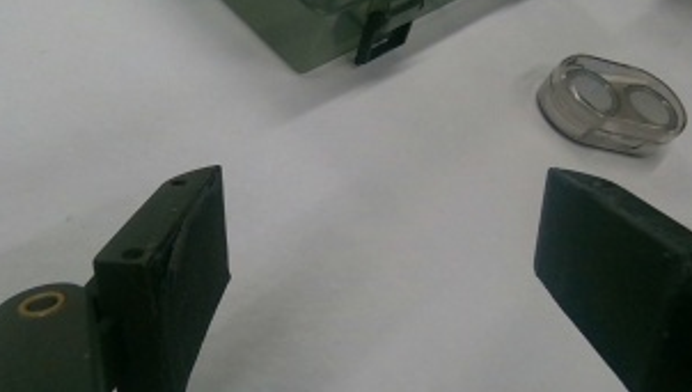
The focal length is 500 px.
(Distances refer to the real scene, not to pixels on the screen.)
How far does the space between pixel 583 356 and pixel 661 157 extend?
122 millimetres

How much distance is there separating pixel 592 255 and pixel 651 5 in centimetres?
29.9

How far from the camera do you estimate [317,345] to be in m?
0.141

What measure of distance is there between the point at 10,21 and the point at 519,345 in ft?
0.671

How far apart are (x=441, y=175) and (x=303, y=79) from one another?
65mm

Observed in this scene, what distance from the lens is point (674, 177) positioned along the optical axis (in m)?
0.230

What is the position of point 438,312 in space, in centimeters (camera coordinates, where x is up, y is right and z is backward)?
(-3.7, 2.9, -15.8)

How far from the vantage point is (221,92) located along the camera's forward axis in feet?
0.589

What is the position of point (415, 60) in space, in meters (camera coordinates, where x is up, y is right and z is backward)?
(0.060, 0.031, -0.221)

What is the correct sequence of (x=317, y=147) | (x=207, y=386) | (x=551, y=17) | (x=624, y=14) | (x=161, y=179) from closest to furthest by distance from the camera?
(x=207, y=386) < (x=161, y=179) < (x=317, y=147) < (x=551, y=17) < (x=624, y=14)

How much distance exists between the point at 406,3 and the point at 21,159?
0.467ft

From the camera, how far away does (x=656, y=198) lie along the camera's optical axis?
21.9 centimetres

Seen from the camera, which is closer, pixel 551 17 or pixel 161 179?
pixel 161 179

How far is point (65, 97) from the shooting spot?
16.0cm

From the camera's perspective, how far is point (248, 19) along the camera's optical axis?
0.651ft

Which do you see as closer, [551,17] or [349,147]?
[349,147]

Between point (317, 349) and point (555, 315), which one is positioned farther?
point (555, 315)

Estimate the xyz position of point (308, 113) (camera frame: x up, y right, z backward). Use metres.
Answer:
(0.031, -0.014, -0.186)

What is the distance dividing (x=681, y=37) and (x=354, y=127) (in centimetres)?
24.1

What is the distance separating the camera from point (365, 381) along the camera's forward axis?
5.51 inches

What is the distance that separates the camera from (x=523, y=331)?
16.4 cm

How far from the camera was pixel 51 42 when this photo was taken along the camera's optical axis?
17.0 centimetres

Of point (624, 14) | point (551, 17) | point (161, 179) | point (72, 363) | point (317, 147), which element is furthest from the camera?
point (624, 14)
